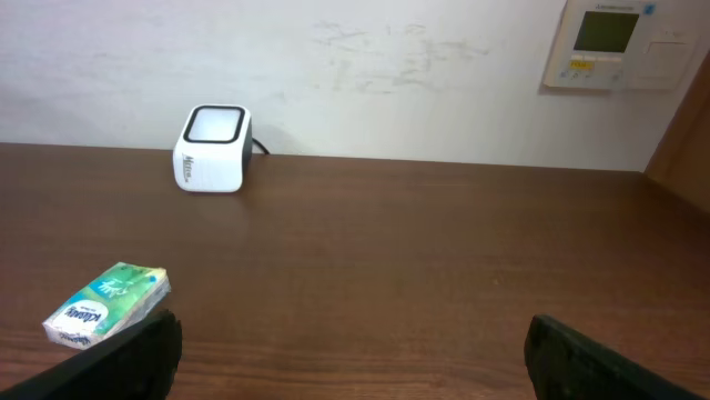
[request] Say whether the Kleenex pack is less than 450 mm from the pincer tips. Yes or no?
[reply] Yes.
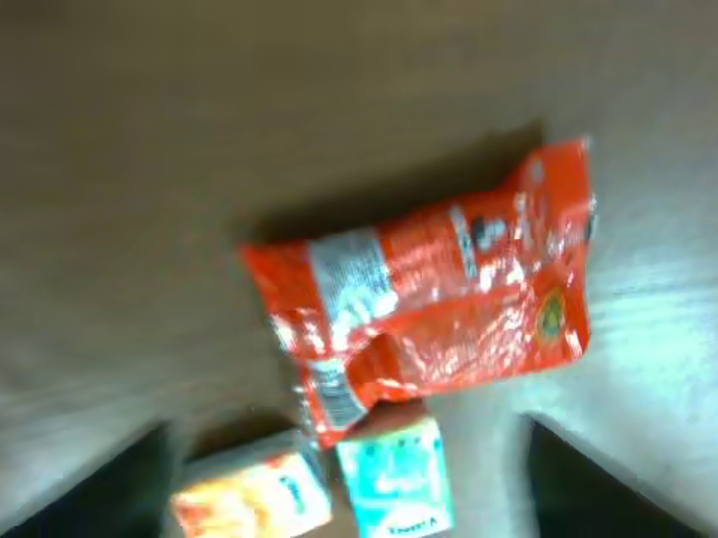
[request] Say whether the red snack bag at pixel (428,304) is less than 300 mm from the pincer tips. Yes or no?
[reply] Yes.
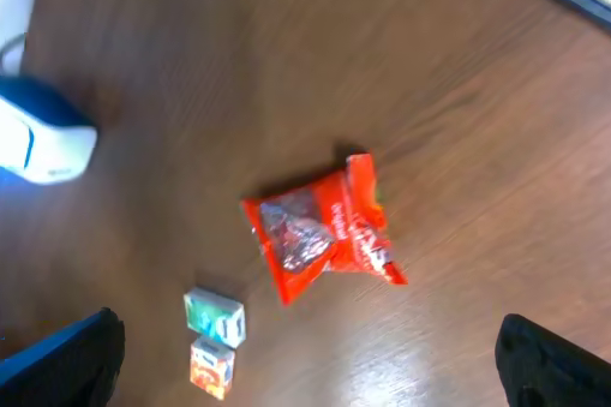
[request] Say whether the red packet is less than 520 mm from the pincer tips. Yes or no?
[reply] Yes.
